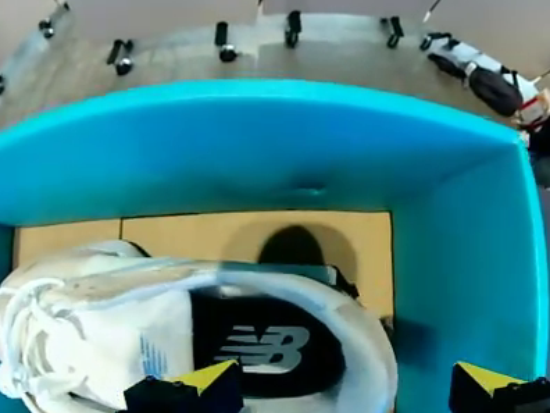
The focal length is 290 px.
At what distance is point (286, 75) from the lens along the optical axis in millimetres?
1164

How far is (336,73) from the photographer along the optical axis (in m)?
1.185

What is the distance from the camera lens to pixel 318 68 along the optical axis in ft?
3.887

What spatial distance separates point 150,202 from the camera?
0.584 ft

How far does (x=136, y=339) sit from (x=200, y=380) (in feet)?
0.120

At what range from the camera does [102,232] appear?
0.669ft

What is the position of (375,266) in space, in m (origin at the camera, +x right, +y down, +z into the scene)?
(0.074, 0.044, 0.204)

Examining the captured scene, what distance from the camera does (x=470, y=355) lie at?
106mm

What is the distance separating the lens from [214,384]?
0.086 m

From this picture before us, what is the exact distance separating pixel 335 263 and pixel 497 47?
172.5cm

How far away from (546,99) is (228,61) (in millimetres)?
1652

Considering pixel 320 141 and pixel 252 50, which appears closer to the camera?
pixel 320 141

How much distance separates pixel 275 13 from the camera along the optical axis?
3.893 ft

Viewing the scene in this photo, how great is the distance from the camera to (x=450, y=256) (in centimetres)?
13.2

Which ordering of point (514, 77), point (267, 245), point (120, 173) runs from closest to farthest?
point (120, 173), point (267, 245), point (514, 77)

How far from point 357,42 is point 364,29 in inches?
4.91

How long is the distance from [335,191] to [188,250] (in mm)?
111

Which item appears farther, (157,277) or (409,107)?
(157,277)

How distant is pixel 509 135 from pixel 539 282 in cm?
6.1

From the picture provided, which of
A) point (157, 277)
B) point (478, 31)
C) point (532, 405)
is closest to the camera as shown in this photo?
point (532, 405)

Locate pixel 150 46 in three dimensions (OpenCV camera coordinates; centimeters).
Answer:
(-65.1, -79.5, 119.7)

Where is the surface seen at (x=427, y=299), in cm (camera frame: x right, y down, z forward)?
(9.1, 5.5, 15.3)

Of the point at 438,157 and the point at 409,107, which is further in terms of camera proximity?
the point at 438,157
